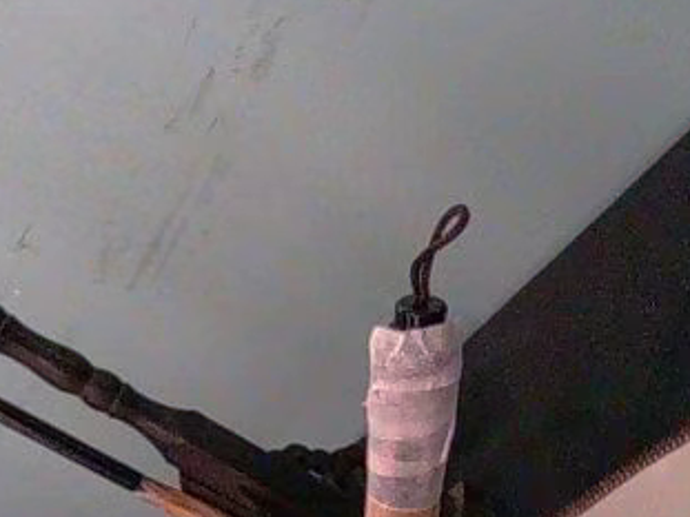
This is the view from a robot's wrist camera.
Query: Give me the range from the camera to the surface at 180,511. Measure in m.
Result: Somewhere near 0.270 m.
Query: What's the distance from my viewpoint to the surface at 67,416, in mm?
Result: It's roughly 524 mm from the lens.
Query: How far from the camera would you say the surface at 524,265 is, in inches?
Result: About 17.0 in from the camera.
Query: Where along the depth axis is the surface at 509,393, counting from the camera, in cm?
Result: Depth: 38.7 cm.
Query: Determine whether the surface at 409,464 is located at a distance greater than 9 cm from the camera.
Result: yes
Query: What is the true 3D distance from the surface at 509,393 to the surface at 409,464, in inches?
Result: 10.0 in
